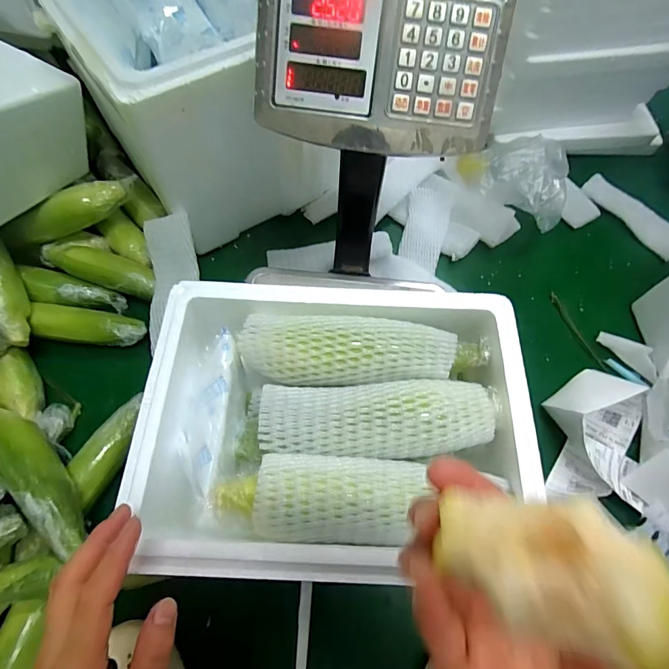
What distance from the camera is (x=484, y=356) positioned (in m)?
0.392

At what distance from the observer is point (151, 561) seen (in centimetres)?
30.0

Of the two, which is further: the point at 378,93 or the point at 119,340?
the point at 119,340

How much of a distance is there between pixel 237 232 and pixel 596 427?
0.664 m

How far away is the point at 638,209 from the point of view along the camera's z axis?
78.0 centimetres

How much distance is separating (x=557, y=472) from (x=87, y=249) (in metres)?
0.803

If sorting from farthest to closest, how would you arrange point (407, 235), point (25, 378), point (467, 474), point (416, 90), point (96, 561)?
point (407, 235), point (25, 378), point (416, 90), point (96, 561), point (467, 474)

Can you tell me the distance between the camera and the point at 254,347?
38.1 centimetres

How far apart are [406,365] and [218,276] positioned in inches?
16.76

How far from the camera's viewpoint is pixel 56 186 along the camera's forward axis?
0.581m

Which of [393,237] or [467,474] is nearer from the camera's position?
[467,474]

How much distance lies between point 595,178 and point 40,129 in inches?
38.30

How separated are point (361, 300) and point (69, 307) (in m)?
0.483

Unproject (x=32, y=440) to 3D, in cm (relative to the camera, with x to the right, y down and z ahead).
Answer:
(-36.4, 12.8, 47.6)

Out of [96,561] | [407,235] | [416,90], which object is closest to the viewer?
[96,561]

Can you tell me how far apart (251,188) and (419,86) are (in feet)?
1.115

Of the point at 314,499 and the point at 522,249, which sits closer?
the point at 314,499

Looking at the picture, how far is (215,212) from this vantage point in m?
0.637

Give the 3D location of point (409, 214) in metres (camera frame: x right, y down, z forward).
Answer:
(0.139, -0.224, 0.736)

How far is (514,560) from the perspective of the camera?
0.379ft

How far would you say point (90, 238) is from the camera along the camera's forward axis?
65.8 cm

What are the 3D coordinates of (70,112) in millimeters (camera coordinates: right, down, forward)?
(-373, -314, 557)

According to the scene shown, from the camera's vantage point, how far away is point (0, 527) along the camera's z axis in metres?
0.425
